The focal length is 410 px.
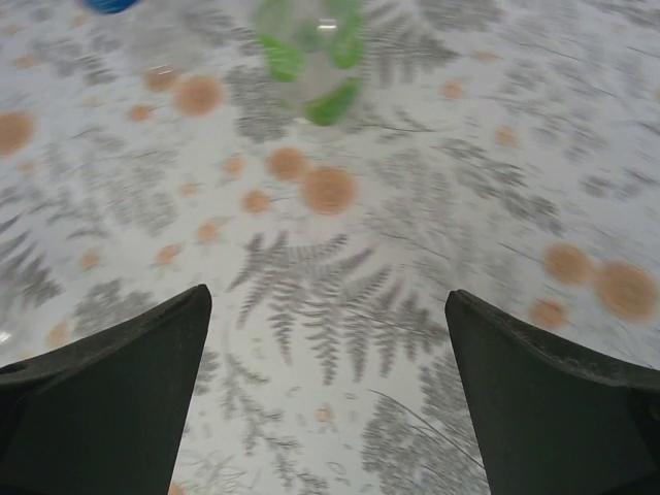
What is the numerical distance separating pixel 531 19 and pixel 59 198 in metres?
0.423

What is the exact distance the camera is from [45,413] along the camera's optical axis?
0.065 m

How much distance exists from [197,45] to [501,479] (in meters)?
0.393

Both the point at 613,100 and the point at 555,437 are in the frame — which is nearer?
the point at 555,437

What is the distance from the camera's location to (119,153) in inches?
13.31

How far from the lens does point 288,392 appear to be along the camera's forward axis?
0.268 m

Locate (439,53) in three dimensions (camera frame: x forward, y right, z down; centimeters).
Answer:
(33.9, 9.1, -16.2)

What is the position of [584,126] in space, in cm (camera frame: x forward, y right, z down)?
(30.7, 19.3, -9.2)

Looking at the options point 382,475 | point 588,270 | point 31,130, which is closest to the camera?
point 382,475

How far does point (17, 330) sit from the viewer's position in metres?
0.298

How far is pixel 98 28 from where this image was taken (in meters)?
0.383

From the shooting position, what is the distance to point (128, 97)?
35.5 cm

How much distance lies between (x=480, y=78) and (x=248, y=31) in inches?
8.20

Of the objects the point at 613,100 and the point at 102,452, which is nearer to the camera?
the point at 102,452

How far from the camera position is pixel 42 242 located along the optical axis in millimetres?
319

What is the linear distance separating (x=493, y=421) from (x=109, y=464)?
0.092 m

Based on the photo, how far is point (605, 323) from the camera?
264mm

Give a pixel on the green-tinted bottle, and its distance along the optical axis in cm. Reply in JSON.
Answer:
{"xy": [309, 52], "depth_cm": 29.3}
